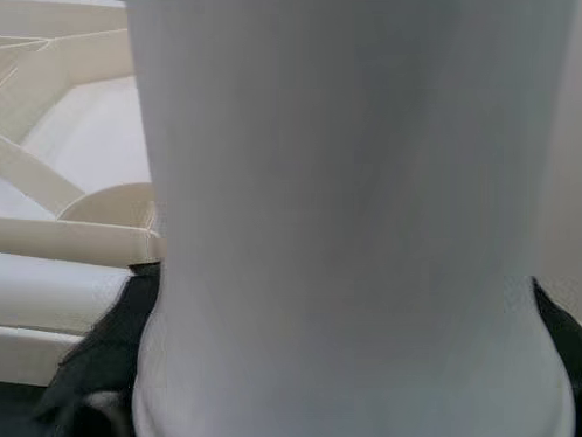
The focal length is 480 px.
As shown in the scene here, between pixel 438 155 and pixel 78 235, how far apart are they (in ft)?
0.488

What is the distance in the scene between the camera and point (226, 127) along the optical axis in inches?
2.17

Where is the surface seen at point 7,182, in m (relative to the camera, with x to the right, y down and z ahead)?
(-0.132, -0.017, 0.218)

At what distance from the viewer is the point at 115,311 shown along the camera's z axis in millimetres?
70

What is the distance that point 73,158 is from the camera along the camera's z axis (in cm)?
24.3

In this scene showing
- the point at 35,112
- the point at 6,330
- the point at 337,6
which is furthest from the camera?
the point at 35,112

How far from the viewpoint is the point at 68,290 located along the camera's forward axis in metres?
0.156

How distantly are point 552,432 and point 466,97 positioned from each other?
4.5 centimetres

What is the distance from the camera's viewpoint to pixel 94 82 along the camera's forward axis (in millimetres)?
303

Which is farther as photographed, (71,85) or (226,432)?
(71,85)

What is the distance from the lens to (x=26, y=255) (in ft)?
0.564

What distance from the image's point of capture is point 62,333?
154mm

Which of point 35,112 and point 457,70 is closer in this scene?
point 457,70

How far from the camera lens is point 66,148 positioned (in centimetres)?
24.9

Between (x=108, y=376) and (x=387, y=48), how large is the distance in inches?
2.05

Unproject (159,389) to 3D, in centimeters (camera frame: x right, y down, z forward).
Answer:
(-1.7, 2.2, 6.0)

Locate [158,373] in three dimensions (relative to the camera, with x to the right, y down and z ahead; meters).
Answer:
(-0.017, 0.020, 0.061)

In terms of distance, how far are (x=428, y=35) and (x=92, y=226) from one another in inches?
5.79

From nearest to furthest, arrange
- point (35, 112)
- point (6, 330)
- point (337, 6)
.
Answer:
point (337, 6), point (6, 330), point (35, 112)

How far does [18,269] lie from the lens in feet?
0.523

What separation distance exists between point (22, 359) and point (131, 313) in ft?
0.372

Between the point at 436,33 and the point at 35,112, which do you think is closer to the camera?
the point at 436,33

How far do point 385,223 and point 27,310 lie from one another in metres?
0.142
